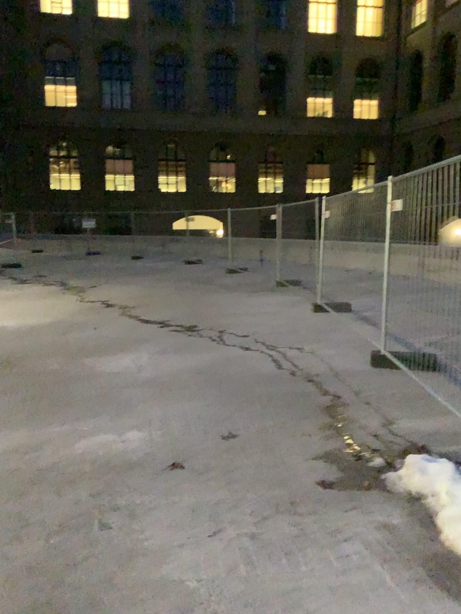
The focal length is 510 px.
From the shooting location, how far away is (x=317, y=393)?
14.9ft

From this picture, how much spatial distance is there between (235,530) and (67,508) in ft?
2.94

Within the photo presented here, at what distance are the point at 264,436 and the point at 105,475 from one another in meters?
1.14

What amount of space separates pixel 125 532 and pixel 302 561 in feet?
2.80

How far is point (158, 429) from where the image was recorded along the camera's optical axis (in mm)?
3730

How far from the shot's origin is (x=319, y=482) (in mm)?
2941

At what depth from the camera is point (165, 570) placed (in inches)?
85.8

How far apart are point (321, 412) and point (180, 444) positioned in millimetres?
1228

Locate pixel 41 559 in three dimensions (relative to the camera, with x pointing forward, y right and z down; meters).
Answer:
(2.25, -0.83, 1.14)

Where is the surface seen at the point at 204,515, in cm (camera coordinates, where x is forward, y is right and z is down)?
(259, -13, 110)

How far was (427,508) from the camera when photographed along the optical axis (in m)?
2.61

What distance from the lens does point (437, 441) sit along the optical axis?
11.3 feet

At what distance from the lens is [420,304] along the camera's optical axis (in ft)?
14.1

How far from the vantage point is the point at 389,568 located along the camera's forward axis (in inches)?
85.9

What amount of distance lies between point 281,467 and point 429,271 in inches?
84.7

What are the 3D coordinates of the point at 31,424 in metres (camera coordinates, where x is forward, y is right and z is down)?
(3.82, -1.49, 0.94)

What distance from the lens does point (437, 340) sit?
4117 millimetres
